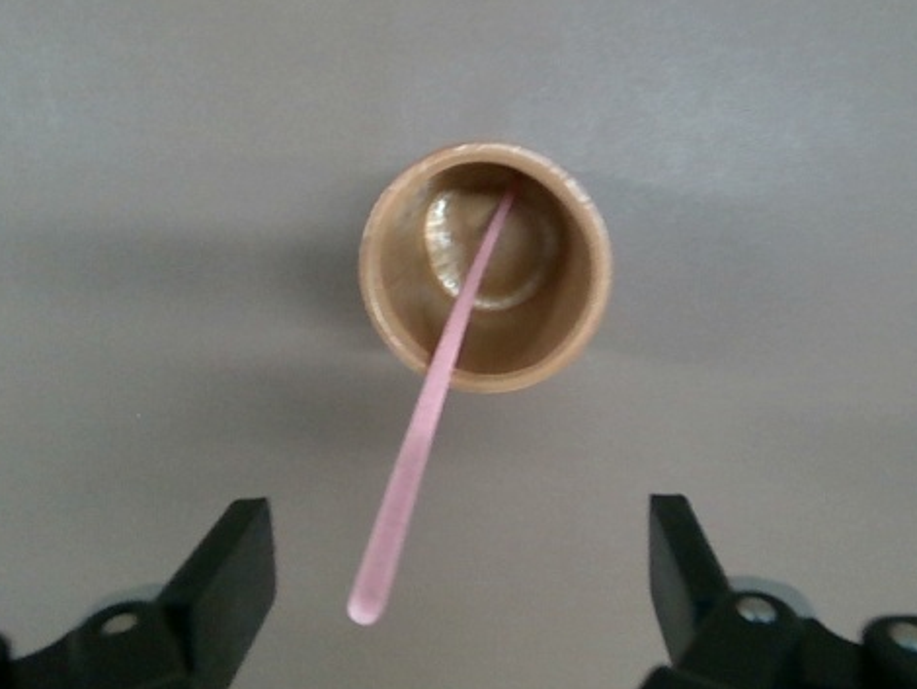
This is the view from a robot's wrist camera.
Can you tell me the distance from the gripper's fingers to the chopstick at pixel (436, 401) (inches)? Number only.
2.1
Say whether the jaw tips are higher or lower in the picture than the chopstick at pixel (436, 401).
lower
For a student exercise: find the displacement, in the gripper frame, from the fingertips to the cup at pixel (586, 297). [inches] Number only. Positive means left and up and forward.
-1.5, 1.3, 3.6
